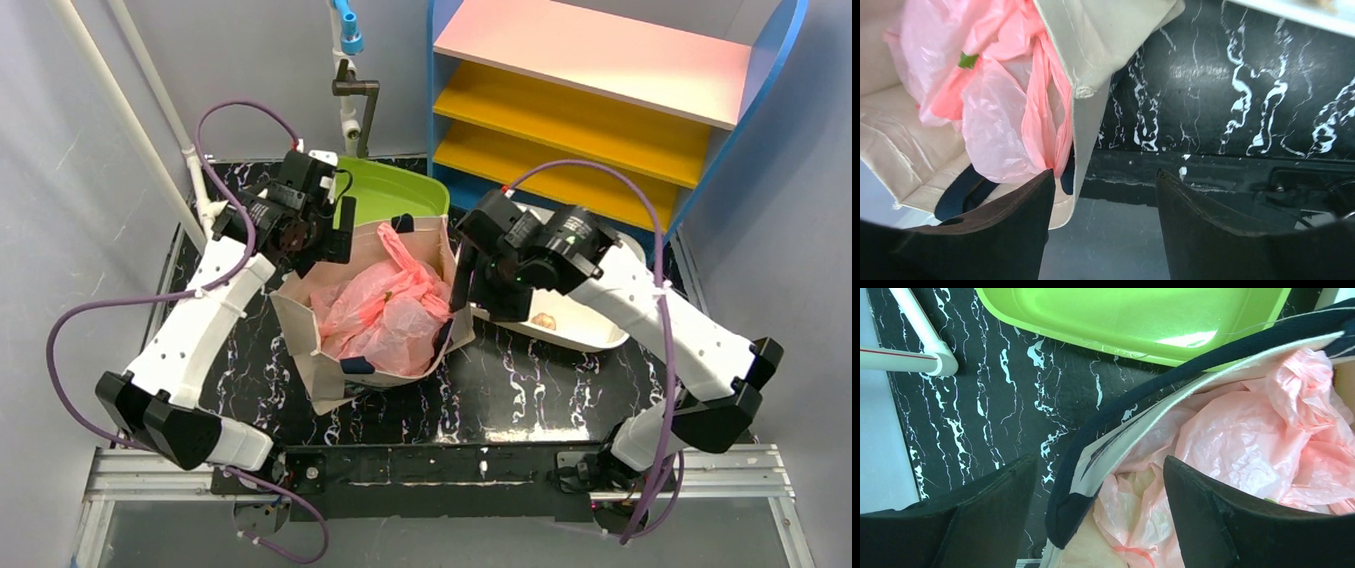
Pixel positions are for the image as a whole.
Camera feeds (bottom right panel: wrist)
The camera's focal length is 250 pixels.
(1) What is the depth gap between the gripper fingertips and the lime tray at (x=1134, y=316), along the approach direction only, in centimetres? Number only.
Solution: 27.1
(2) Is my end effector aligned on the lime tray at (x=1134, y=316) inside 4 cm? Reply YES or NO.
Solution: NO
